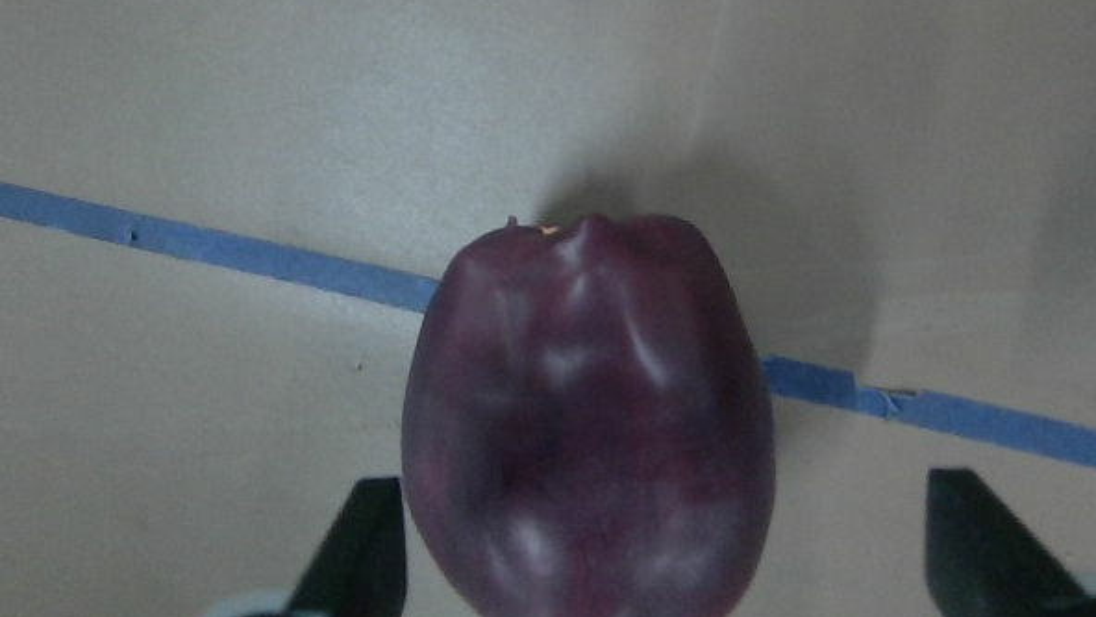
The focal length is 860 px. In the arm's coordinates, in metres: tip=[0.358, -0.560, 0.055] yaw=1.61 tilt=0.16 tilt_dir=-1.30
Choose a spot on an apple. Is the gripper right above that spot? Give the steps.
Apple: at (587, 436)
Spot straight below the gripper: (659, 493)
Gap right in the picture: about -0.012 m
Gap up in the picture: about 0.012 m
Picture right, in the arm's axes = (cos(yaw), sin(yaw)) = (cos(1.61), sin(1.61)) = (-0.039, 0.999)
Picture up, in the arm's axes = (-sin(yaw), cos(yaw)) = (-0.999, -0.039)
Move = gap right * picture right + gap up * picture up = -0.012 * (-0.039, 0.999) + 0.012 * (-0.999, -0.039) = (-0.012, -0.012) m
Goal = tip + move = (0.358, -0.560) + (-0.012, -0.012) = (0.346, -0.572) m
Distance to move = sqrt((-0.012)^2 + (-0.012)^2) = 0.017 m
Lined up (within 0.02 m)? 0.017 < 0.02, so yes
